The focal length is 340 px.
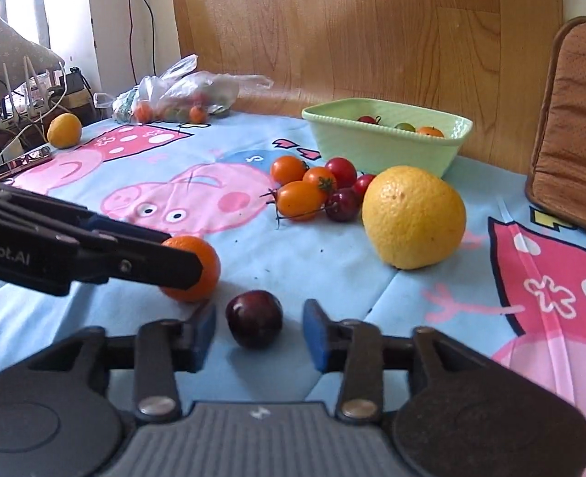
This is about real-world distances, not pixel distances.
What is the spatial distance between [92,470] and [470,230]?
264 millimetres

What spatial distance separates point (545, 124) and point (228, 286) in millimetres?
427

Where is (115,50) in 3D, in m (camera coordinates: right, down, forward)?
(-0.440, -0.477, 0.685)

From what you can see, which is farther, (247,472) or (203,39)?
(203,39)

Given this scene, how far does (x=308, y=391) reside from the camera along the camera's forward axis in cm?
13.7

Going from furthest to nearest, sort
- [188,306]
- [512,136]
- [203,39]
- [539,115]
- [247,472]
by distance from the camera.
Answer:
[203,39], [512,136], [539,115], [188,306], [247,472]

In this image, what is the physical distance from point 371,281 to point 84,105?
30.88 inches

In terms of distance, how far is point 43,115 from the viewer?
24.09 inches

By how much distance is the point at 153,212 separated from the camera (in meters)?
0.275

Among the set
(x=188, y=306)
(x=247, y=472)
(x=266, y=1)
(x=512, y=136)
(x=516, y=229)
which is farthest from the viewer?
(x=266, y=1)

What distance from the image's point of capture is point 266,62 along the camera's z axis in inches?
22.79

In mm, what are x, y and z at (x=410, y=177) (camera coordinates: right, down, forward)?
(65, -33, 179)

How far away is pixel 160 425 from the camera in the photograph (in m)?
0.051

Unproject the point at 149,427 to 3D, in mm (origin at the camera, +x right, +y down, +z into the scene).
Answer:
(-24, 33, 48)

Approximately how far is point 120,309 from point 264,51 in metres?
0.552

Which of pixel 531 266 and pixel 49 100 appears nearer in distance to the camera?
pixel 531 266

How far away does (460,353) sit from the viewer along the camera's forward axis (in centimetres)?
7.6

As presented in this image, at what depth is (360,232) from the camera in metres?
0.242

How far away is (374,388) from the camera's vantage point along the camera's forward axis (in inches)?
2.53

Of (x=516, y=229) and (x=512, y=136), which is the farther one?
(x=512, y=136)

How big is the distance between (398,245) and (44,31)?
1267 mm

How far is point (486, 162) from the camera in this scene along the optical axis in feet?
1.339

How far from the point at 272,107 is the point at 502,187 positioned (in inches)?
16.34
